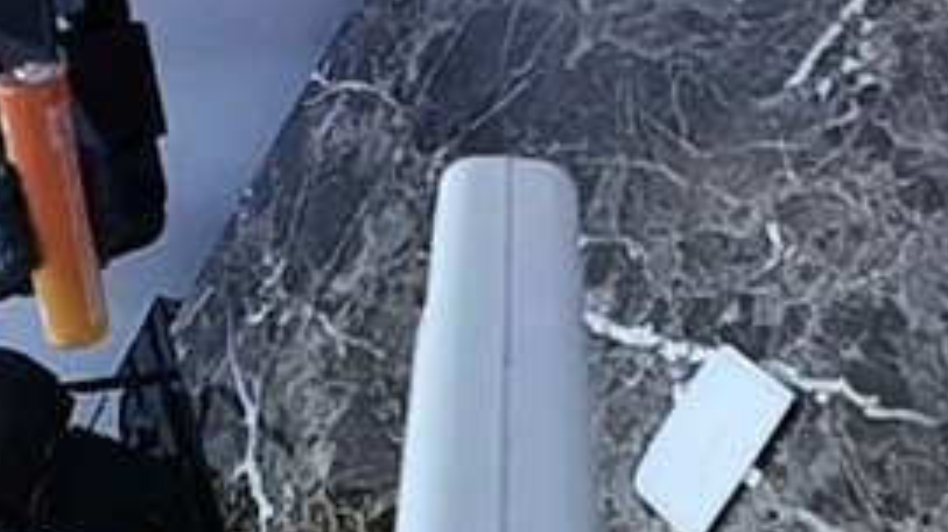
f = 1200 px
A ruler laid along the small white square cover plate would read about 48mm.
Straight-line distance, the orange battery at pixel (33,99) to the small white square cover plate at pixel (725,418): 216mm.
Looking at the orange battery and the small white square cover plate, what sits nearer the lens is the orange battery.
